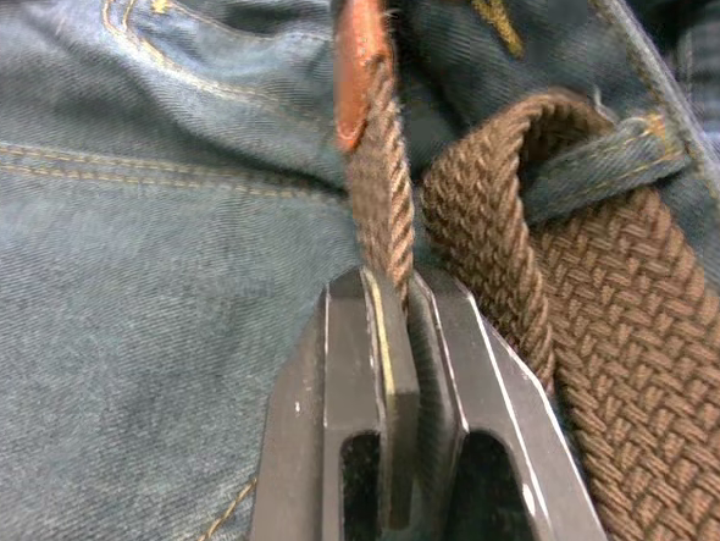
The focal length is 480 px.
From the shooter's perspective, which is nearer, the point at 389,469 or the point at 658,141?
the point at 389,469

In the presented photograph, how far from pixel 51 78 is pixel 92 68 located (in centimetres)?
1.2

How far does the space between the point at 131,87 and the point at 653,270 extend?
0.150 meters

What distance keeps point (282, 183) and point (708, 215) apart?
0.342ft

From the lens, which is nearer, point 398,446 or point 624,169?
point 398,446

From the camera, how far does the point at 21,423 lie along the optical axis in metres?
0.090

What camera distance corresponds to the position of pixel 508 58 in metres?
0.108

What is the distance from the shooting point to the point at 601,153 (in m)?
0.097

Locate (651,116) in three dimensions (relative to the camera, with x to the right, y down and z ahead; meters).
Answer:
(0.058, -0.031, 0.096)

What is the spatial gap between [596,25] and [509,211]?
4.6 cm

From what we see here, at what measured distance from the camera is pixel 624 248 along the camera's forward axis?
98 mm

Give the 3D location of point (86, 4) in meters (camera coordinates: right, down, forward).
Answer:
(-0.091, -0.089, 0.156)

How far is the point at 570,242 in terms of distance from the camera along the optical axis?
10.5cm

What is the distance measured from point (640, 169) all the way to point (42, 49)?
16.9cm

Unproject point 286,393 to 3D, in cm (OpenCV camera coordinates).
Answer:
(-1.0, 1.6, 6.2)

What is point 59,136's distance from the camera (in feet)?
0.459

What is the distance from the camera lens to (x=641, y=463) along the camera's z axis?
0.269ft

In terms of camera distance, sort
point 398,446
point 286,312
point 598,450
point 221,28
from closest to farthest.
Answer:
point 398,446 → point 598,450 → point 286,312 → point 221,28

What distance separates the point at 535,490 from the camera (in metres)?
0.053

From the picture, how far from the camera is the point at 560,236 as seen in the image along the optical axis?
0.352ft

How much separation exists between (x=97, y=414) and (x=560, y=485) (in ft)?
0.275

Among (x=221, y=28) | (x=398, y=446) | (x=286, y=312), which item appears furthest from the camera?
(x=221, y=28)

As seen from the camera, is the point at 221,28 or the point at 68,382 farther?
the point at 221,28
